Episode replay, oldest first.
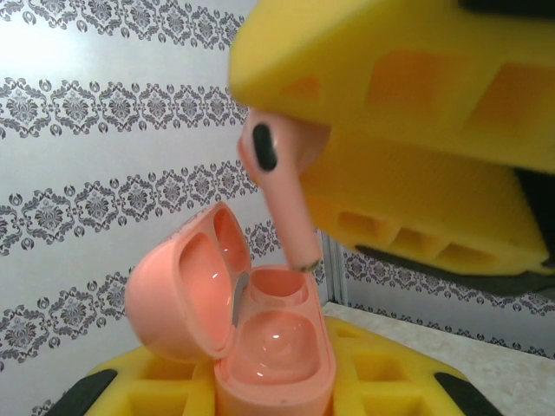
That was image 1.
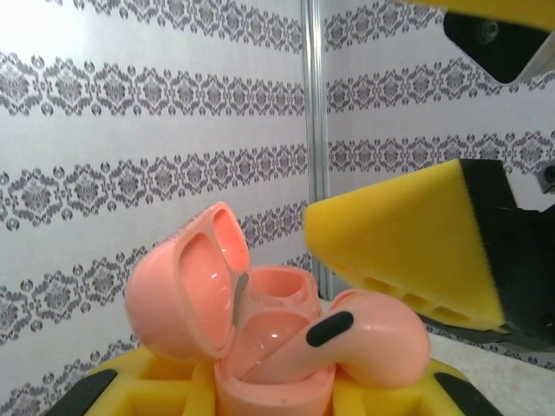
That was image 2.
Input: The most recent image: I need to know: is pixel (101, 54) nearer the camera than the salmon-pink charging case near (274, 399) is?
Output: no
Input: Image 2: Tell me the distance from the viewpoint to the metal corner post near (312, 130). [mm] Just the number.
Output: 804
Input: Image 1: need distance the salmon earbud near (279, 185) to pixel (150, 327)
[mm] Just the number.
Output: 30
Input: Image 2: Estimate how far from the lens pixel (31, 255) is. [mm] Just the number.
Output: 423
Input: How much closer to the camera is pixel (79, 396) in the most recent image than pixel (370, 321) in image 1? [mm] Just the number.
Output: 659
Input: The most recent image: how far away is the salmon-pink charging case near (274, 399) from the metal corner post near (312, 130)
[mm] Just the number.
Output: 785
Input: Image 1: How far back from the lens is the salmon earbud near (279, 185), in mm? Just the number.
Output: 53
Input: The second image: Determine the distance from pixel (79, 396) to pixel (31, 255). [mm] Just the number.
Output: 454
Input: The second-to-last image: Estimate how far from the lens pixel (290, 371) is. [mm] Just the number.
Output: 63
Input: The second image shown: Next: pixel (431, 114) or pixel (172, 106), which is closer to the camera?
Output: pixel (172, 106)
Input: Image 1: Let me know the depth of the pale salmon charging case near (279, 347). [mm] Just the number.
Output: 68
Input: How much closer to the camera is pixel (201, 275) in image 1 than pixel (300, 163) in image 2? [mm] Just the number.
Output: 737
